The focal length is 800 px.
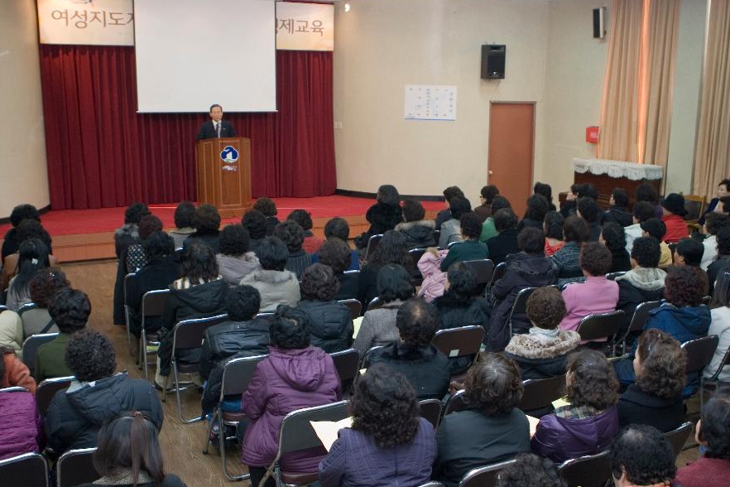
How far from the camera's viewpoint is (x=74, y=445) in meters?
3.53

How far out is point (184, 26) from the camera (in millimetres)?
12803

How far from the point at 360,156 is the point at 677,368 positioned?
35.9ft

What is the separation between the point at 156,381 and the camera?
6.02 meters

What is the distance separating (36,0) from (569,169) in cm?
885

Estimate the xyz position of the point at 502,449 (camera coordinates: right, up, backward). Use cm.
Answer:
(57, -85, -327)

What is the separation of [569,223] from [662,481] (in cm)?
431

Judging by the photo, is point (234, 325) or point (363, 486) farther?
point (234, 325)

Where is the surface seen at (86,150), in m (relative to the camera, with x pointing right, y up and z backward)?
(-4.42, 1.47, -12.86)

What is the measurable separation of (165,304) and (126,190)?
8.32m

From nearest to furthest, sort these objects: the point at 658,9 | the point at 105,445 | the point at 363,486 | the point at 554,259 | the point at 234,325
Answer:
the point at 105,445, the point at 363,486, the point at 234,325, the point at 554,259, the point at 658,9

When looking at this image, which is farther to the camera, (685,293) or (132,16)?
(132,16)

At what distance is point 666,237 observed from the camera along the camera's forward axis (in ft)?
26.1

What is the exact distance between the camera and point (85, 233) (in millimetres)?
10814

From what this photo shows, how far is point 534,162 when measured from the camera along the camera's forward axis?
1436cm

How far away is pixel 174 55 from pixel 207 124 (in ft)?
5.96

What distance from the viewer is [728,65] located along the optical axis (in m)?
10.8

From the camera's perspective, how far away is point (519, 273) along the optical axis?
5.89m

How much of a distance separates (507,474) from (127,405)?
1882 millimetres

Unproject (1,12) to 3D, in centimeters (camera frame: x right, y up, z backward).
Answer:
(-491, 311, -1105)

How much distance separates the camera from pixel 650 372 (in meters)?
3.53

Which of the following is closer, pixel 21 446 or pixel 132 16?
pixel 21 446

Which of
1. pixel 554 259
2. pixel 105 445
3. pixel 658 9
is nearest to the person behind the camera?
pixel 105 445
